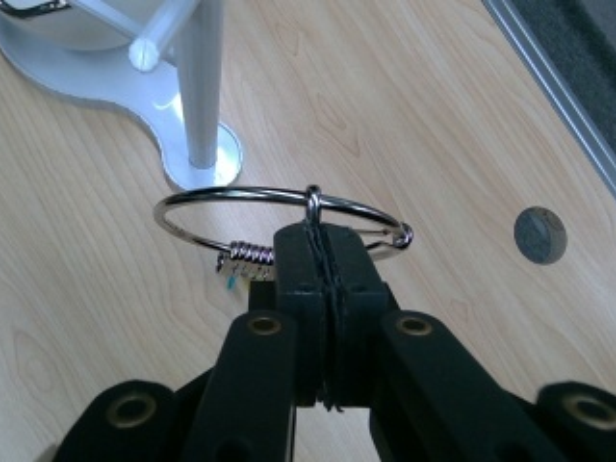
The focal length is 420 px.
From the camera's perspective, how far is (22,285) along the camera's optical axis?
265 mm

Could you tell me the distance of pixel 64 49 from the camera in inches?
11.40

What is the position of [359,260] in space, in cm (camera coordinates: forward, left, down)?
(9.6, -1.1, 0.7)

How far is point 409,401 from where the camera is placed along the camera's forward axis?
0.063 m

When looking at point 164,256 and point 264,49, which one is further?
point 264,49

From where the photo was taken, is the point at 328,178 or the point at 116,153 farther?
the point at 328,178

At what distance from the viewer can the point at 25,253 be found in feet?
0.882

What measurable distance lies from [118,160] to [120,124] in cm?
2.8

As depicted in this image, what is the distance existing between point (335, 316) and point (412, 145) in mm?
293

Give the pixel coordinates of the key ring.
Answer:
(255,206)

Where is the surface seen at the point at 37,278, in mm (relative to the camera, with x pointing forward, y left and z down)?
(268, 183, 32)

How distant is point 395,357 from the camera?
68mm

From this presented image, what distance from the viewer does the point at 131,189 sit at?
0.962 ft

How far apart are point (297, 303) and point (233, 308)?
0.732ft

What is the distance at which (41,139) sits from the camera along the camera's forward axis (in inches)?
11.25

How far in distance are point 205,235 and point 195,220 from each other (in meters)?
0.013

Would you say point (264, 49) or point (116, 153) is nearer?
point (116, 153)

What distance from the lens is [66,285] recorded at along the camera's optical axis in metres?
0.272
